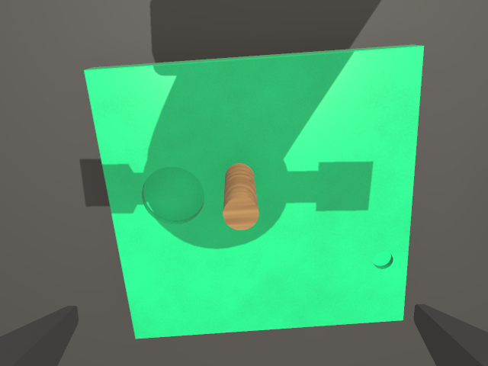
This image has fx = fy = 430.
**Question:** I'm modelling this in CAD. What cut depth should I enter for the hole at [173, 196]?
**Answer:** 5 mm

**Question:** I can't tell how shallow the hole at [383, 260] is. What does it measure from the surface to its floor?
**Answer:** 3 mm

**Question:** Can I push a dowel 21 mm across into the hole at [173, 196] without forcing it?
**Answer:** yes

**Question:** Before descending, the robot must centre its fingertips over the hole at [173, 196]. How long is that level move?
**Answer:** 39 mm

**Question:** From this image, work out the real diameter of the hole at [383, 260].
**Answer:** 11 mm

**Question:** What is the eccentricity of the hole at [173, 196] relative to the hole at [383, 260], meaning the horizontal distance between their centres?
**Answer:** 126 mm

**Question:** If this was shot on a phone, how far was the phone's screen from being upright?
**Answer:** 69 degrees

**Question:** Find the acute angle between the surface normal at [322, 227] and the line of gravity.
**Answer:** 0 degrees

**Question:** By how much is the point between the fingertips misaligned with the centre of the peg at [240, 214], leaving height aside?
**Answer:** 5 mm

